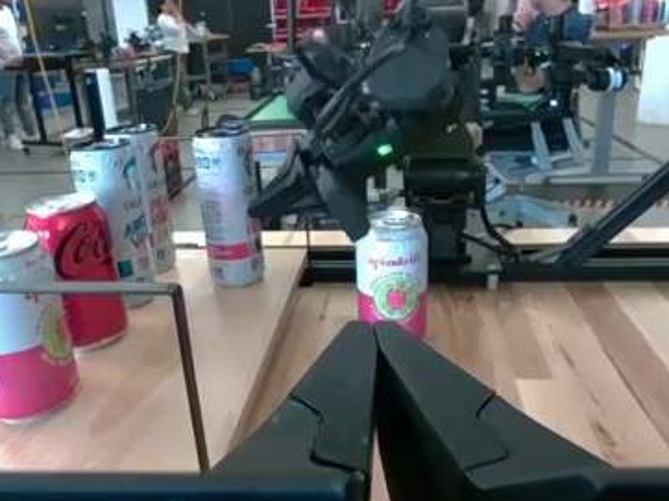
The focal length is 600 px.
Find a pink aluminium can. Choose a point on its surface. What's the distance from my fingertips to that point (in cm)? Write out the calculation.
Where the fingertips would meet: pixel (375, 350), depth ≈ 11.0 cm
Pink aluminium can: pixel (392, 248), depth ≈ 52.5 cm
Ahead = object depth − fingertip depth = 52.5 − 11.0 = 41.5 cm
Right of the fingertips ≈ 5.3 cm
Down from the fingertips ≈ -1.6 cm
Total distance = √(ahead² + right² + down²) = √(41.5² + 5.3² + (-1.6)²) = 41.9 cm
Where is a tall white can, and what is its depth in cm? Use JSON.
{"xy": [141, 135], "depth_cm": 57.6}
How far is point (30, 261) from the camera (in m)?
0.396
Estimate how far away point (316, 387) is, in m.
0.077
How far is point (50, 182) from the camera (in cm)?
426.6
